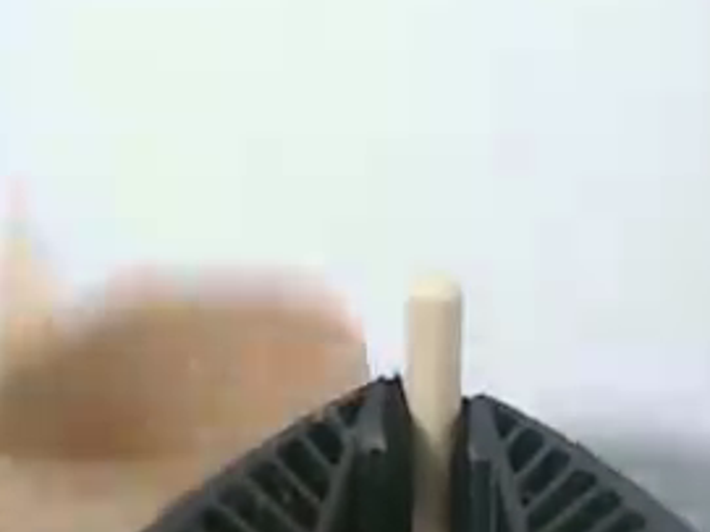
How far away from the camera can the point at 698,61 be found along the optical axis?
47.4 centimetres

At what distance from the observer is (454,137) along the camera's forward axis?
53.0 centimetres

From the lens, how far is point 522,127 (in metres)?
0.516

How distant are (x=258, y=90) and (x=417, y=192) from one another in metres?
0.087

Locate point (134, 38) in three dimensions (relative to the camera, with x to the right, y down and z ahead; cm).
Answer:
(-10.1, -10.6, 55.8)

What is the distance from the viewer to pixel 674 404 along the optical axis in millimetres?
552

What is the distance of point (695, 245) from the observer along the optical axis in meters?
0.513

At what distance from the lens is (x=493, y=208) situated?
0.539 meters

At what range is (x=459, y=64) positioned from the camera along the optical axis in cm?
51.2

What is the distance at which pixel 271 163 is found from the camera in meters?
0.567

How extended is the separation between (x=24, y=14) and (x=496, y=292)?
25.5 cm

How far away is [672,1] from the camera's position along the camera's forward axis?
1.531ft

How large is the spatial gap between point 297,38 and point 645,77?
157mm

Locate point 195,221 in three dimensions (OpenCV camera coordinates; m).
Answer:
(-0.077, -0.022, 0.593)

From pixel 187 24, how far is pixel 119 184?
0.093 m

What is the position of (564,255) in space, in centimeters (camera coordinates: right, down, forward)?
(9.6, -0.4, 53.7)
